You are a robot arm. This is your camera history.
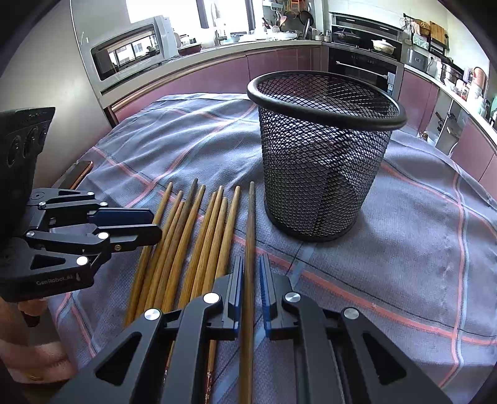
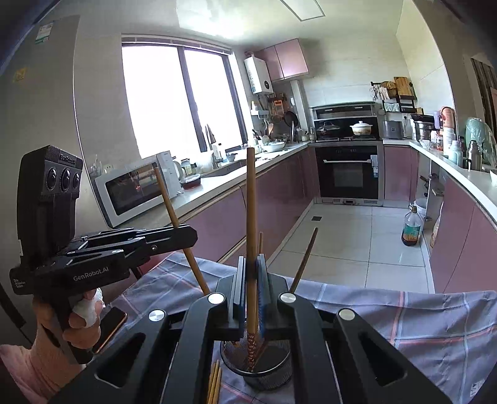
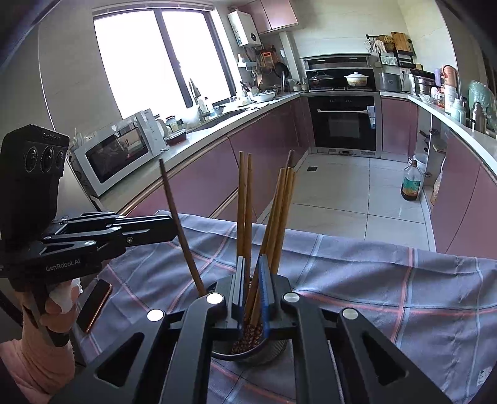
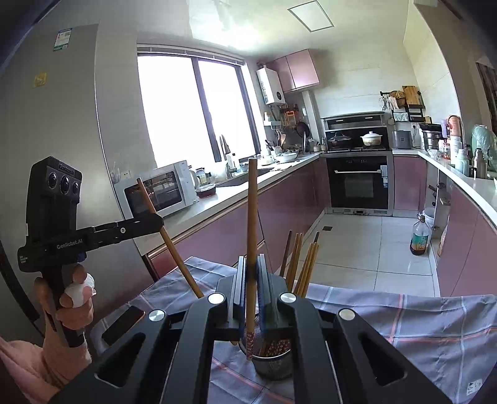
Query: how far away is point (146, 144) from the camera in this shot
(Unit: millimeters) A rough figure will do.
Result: 1160mm
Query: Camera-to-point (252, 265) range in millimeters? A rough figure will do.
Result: 107mm
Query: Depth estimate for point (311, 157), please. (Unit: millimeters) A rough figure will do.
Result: 1965mm
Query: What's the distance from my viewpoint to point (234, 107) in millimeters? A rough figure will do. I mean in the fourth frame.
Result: 2071mm
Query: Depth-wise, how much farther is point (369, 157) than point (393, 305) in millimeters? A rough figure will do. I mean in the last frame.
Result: 1540mm
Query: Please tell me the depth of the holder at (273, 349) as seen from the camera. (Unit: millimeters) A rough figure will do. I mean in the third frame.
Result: 171mm
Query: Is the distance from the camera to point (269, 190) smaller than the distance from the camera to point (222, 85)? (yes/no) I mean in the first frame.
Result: yes
